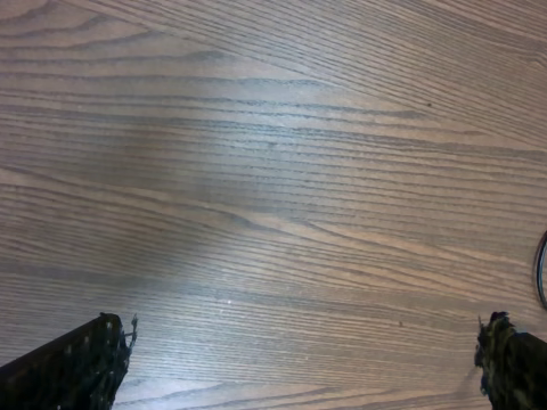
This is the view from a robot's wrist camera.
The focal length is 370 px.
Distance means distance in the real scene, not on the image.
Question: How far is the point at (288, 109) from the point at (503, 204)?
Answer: That's roughly 247 millimeters.

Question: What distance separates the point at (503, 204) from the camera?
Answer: Estimated at 366 millimeters.

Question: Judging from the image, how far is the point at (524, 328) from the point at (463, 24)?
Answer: Roughly 341 millimeters.

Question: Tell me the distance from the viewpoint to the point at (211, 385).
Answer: 346 millimeters or so.

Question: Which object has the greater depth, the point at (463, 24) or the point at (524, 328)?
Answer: The point at (524, 328) is further away.

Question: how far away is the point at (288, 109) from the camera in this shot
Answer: It's 312 millimeters away.

